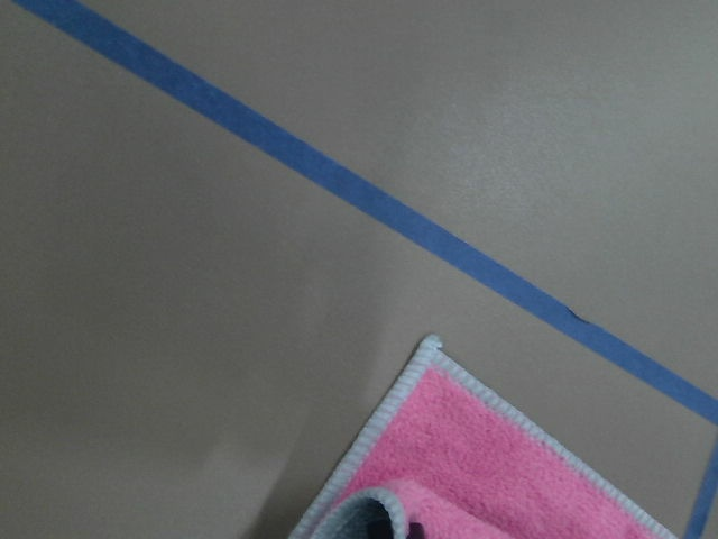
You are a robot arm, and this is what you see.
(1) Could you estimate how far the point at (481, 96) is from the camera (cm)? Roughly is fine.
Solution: It's 20cm away.
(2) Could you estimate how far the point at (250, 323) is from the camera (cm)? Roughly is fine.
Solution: It's 17cm away.
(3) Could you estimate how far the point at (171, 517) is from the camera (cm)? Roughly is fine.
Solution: It's 16cm away.
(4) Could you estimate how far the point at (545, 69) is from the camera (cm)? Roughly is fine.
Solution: It's 21cm away.
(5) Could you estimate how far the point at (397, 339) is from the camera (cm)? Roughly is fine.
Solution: It's 19cm away.
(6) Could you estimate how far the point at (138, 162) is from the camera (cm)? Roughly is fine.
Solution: It's 16cm away.
